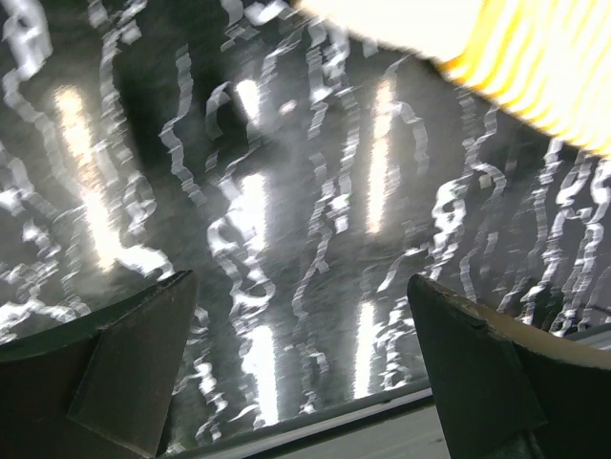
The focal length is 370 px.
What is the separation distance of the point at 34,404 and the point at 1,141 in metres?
0.17

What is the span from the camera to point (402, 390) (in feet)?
1.18

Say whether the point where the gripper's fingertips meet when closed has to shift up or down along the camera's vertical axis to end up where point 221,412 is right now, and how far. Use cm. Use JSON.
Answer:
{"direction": "down", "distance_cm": 12.2}

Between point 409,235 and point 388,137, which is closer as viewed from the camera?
point 388,137

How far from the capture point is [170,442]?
0.940 feet

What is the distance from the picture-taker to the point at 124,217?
20.6 centimetres

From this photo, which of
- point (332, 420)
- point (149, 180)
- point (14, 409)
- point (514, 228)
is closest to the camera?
point (14, 409)

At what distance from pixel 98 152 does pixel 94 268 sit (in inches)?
2.65

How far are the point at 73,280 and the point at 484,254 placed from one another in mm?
307

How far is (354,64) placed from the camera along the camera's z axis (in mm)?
215

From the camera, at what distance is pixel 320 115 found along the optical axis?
220mm

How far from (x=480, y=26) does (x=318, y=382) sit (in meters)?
0.28

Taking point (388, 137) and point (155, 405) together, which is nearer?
point (155, 405)

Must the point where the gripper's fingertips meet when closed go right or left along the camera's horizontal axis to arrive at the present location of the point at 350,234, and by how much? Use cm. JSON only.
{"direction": "right", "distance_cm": 3.3}

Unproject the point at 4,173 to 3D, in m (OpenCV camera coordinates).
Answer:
(-0.147, -0.029, 0.178)

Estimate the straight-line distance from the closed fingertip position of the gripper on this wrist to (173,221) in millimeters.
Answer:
105

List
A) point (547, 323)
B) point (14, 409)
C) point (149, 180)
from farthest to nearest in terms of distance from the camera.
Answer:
point (547, 323) > point (149, 180) > point (14, 409)

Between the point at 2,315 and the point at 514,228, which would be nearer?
the point at 2,315

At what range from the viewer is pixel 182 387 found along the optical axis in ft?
0.88

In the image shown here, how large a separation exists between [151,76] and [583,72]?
0.885 ft

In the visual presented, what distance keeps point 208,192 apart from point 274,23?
9.7 cm

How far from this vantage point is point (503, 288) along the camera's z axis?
34.8cm

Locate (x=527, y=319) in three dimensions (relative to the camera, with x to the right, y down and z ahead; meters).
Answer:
(0.230, 0.091, 0.385)

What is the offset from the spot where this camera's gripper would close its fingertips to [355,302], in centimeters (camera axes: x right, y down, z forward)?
(4.0, 3.5, 14.2)

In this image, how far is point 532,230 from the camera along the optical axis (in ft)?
1.08

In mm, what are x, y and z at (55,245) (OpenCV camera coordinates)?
(-136, 7, 200)

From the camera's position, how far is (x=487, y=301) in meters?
0.35
